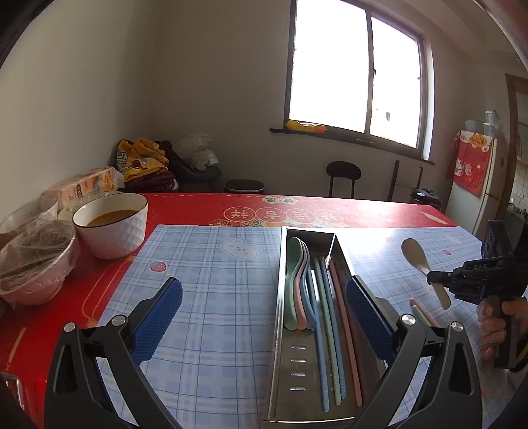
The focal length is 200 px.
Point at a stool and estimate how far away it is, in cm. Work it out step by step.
Pixel: (239, 185)
Edge pixels: (224, 186), (264, 186)
Apparent size = 264 - 224 = 40 px
Physical size ≈ 22.7 cm
Depth = focal length * physical size / apparent size = 200 * 22.7 / 40 = 113.5 cm
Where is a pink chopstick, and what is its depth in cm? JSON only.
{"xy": [330, 264], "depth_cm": 29.8}
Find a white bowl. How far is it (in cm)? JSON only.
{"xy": [116, 240], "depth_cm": 24.4}
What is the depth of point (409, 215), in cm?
54.1
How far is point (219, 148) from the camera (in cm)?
117.9
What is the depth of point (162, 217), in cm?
41.5
